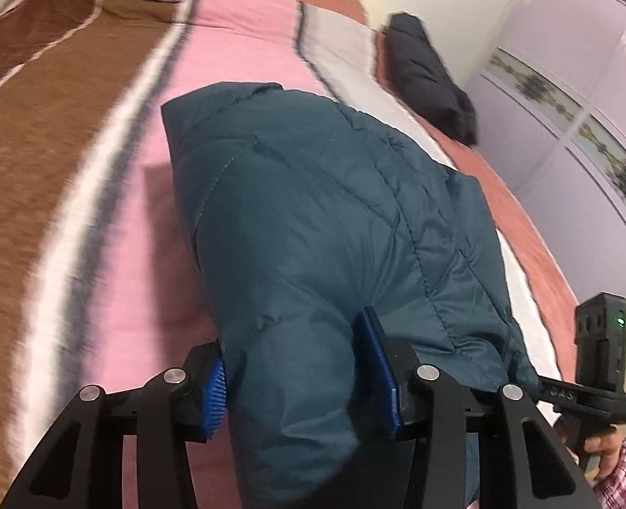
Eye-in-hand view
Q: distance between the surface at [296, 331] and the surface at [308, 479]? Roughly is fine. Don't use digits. five centimetres
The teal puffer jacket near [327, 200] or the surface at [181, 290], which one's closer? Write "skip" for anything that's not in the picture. the teal puffer jacket near [327, 200]
